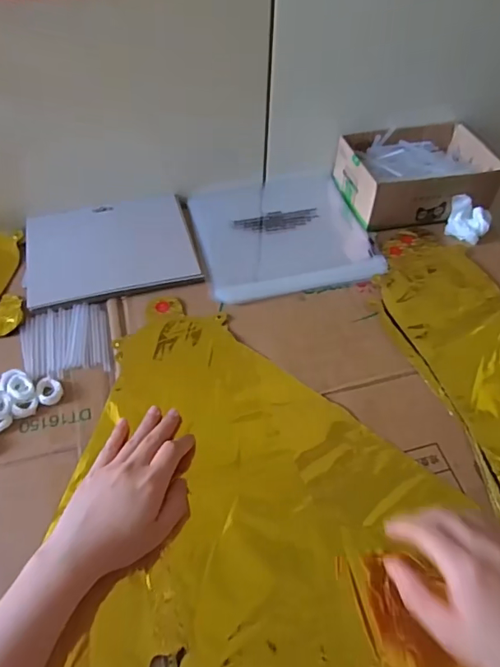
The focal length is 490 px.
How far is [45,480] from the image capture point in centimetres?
41.9

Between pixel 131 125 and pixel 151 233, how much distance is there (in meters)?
0.155

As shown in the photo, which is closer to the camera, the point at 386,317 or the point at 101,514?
the point at 101,514

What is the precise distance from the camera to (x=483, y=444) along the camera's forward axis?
45.3 cm

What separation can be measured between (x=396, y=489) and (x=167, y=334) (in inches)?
10.73

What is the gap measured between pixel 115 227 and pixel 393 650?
54.4 cm

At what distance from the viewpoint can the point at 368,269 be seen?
0.590 meters

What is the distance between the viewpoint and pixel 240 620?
362 millimetres

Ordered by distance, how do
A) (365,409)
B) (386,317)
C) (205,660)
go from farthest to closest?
(386,317) → (365,409) → (205,660)

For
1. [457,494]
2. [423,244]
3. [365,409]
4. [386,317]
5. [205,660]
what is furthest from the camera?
[423,244]

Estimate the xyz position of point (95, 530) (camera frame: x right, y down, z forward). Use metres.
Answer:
(-0.111, 0.142, 0.351)

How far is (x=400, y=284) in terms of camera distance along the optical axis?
574 mm

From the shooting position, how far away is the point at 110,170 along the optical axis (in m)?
0.676

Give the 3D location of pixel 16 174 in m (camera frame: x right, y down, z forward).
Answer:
(-0.299, -0.204, 0.625)

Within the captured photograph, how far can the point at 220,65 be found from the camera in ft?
2.197

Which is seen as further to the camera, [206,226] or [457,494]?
[206,226]

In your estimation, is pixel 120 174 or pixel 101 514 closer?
pixel 101 514

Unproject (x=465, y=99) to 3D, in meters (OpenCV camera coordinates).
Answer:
(0.300, -0.325, 0.677)

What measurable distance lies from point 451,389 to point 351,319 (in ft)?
0.422

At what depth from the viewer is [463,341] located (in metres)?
0.521

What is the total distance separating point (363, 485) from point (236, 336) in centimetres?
20.0

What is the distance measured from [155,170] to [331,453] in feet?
1.562

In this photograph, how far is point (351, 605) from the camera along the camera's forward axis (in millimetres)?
372
